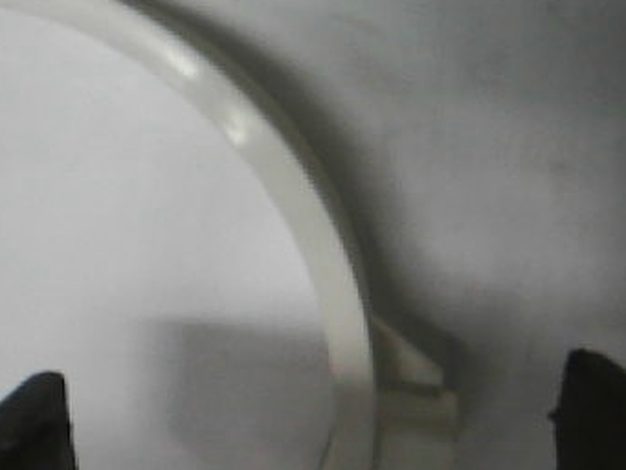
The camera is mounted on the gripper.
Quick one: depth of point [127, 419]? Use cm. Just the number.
15.5
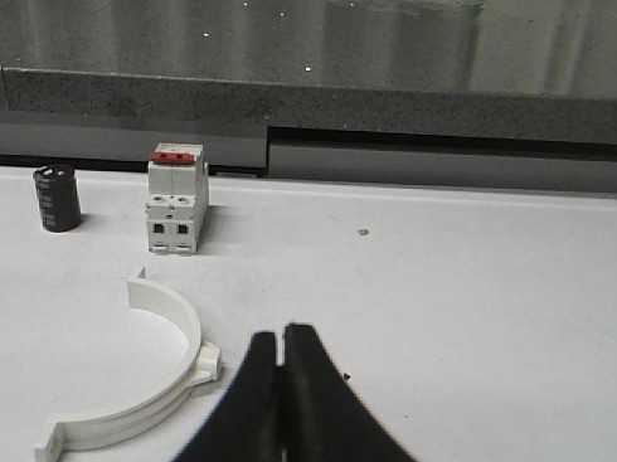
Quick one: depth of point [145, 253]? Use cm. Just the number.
47.0
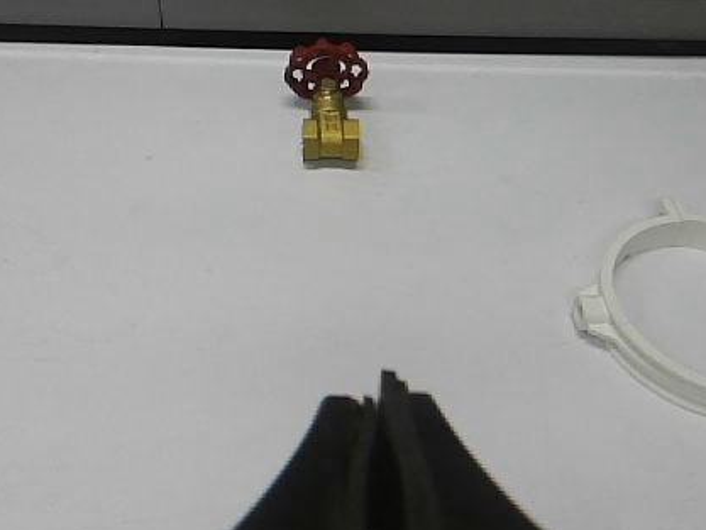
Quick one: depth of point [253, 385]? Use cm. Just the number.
38.9
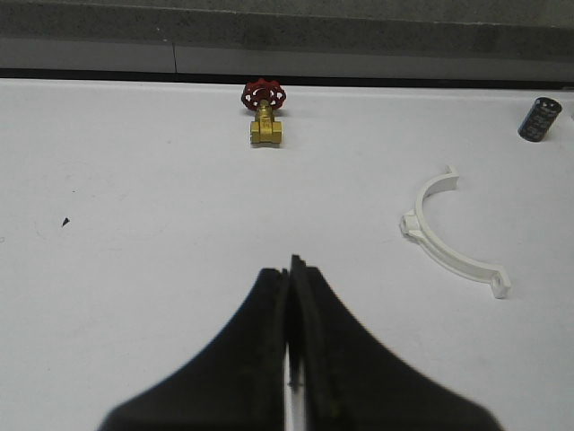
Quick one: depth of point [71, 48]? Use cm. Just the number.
52.5
